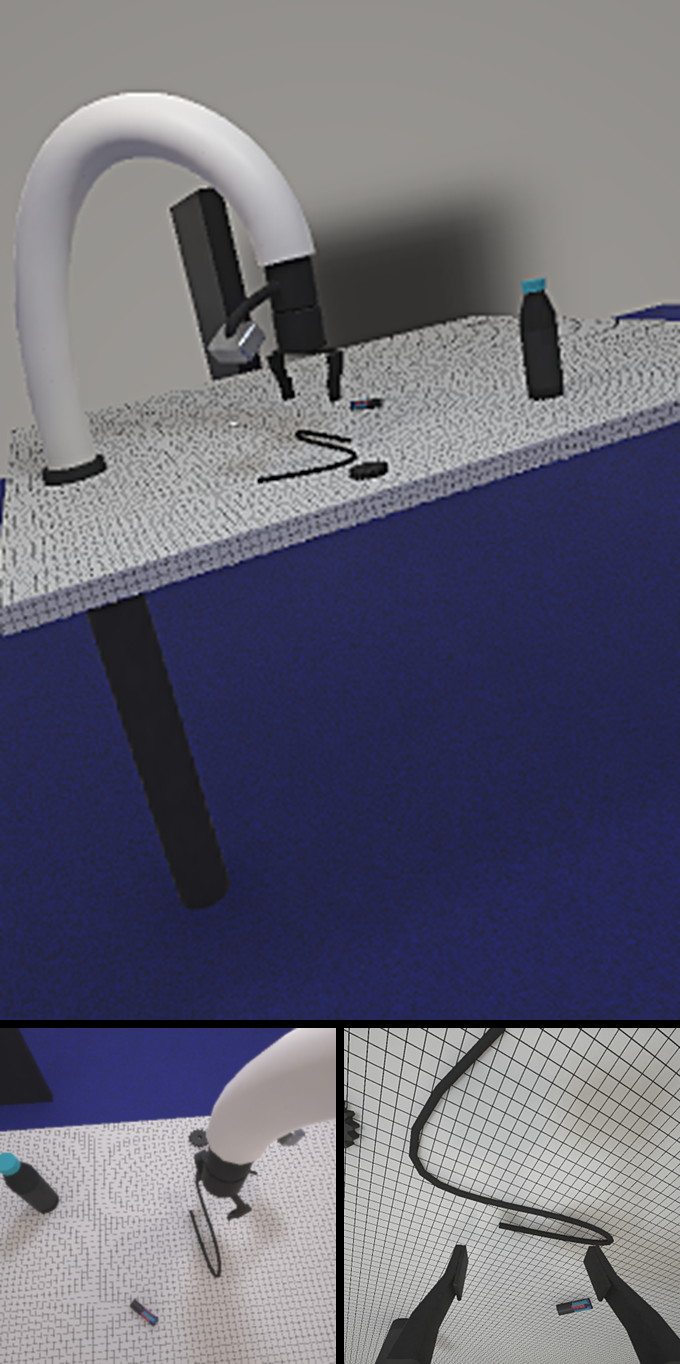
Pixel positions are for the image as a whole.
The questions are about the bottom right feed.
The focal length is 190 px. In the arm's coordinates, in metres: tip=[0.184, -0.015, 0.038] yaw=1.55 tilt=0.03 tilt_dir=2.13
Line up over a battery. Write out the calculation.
Battery: at (574, 1306)
Where the gripper would land: (518, 1196)
Error right in the image ≈ 0.088 m
Error up in the image ≈ -0.185 m
Image right, in the arm's axes = (cos(yaw), sin(yaw)) = (cos(1.55), sin(1.55)) = (0.021, 1.000)
Image up, in the arm's axes = (-sin(yaw), cos(yaw)) = (-1.000, 0.021)
Move = error right * image right + error up * image up = 0.088 * (0.021, 1.000) + (-0.185) * (-1.000, 0.021) = (0.187, 0.084) m
Target = tip + move = (0.184, -0.015) + (0.187, 0.084) = (0.371, 0.069) m
Distance to move = sqrt(0.187^2 + 0.084^2) = 0.205 m
Lined up to begin with (within 0.02 m)? 0.205 >= 0.02, so no
